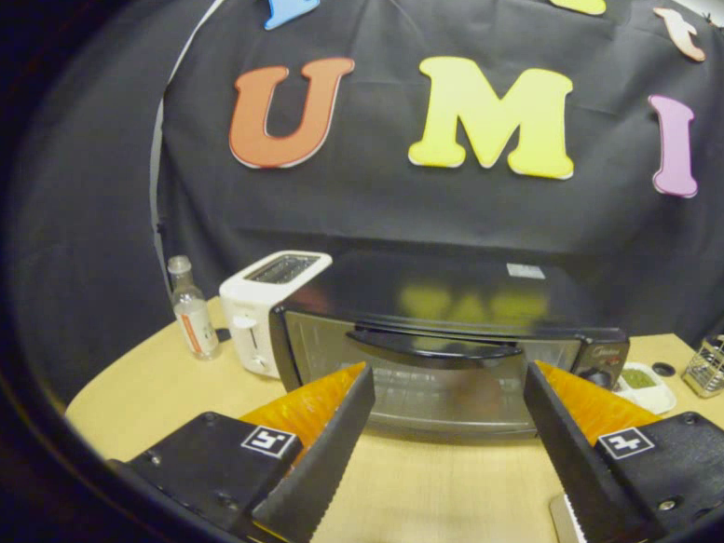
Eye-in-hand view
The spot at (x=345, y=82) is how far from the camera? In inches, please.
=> ~21.4 in.
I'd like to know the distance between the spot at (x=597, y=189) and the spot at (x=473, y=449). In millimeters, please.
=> ~611 mm.
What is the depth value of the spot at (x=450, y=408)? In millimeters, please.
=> ~265 mm.
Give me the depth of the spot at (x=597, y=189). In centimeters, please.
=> ~46.3 cm.
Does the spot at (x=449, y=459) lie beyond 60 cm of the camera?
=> Nope.
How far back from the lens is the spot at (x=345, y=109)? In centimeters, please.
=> ~56.1 cm.
